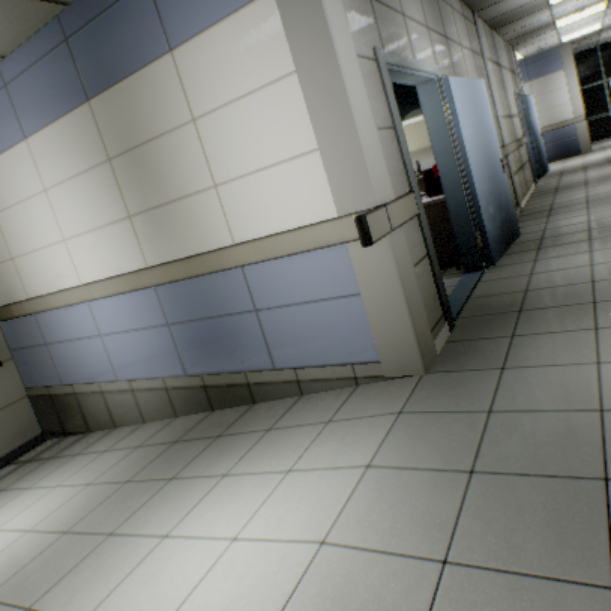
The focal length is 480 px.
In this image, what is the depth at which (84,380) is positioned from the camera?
525 centimetres

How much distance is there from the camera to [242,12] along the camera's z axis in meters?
2.96

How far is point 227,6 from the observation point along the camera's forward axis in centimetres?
299

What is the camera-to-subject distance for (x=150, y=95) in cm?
353

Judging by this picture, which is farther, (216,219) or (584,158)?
(584,158)

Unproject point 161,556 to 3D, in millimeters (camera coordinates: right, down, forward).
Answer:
(-701, 1203, 2429)

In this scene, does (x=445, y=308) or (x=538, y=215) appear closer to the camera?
(x=445, y=308)

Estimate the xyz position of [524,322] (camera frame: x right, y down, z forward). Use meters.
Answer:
(1.60, 0.10, 3.55)

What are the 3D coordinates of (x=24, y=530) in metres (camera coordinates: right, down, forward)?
(-1.97, 1.56, 3.48)

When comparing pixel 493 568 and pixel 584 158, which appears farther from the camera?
pixel 584 158

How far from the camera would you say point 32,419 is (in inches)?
234

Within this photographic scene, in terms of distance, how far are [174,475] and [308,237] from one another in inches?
72.2

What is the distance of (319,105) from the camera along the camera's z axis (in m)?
2.90

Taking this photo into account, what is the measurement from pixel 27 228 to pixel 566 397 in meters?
4.95

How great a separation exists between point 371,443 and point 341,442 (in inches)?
8.6

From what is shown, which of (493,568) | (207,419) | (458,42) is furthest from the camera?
(458,42)

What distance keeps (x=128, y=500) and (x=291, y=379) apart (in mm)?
1381

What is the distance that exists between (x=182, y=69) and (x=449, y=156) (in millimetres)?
2839

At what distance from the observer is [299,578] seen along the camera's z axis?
1.89 m

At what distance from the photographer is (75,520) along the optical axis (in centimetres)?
328

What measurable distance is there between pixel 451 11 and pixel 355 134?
4.36 metres

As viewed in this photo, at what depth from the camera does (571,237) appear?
5.43m

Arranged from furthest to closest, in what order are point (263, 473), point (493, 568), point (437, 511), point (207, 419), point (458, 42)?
point (458, 42)
point (207, 419)
point (263, 473)
point (437, 511)
point (493, 568)
